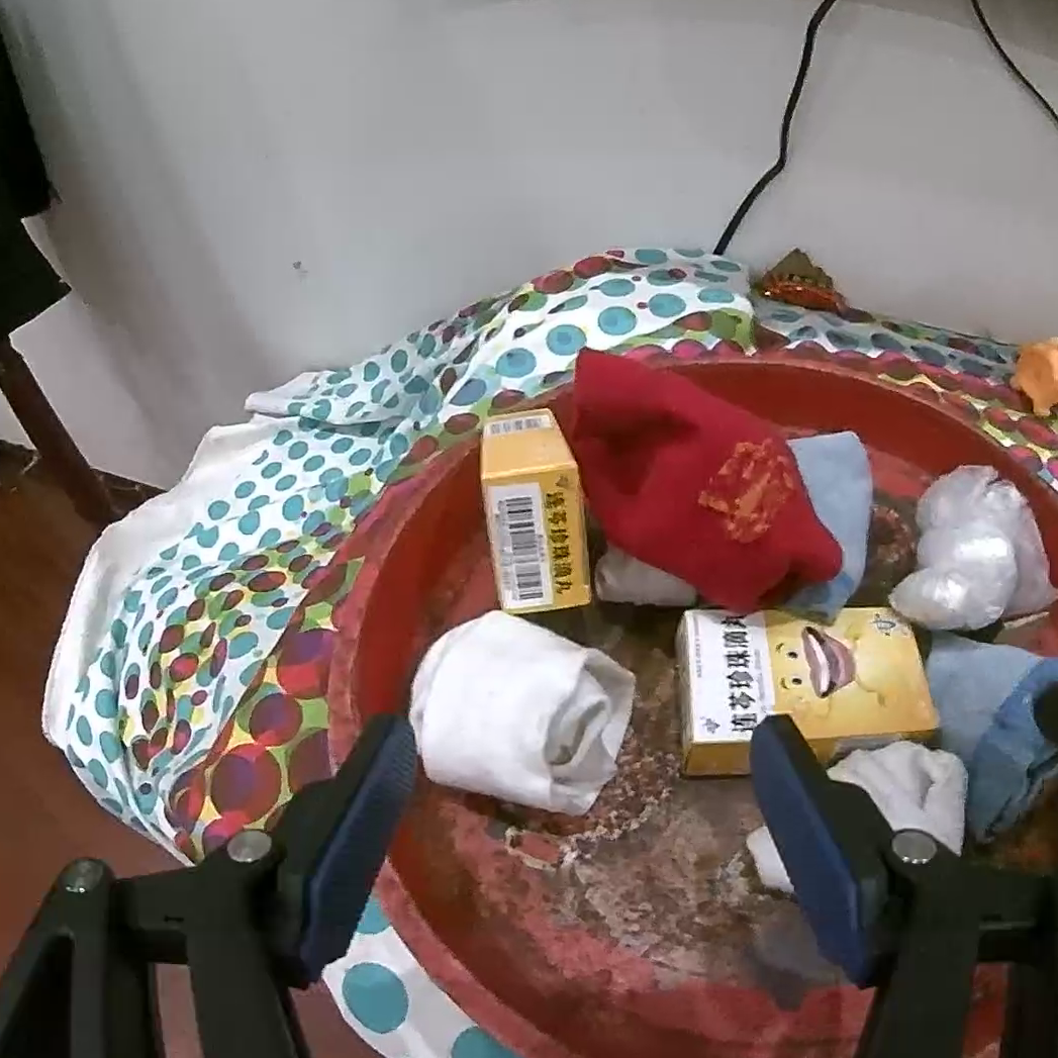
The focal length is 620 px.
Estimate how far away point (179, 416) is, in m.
0.905
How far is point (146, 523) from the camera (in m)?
0.504
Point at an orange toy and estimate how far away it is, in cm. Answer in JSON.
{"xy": [1054, 374], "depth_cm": 30.5}
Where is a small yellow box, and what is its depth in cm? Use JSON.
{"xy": [526, 465], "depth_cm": 19.8}
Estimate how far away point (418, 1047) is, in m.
0.147
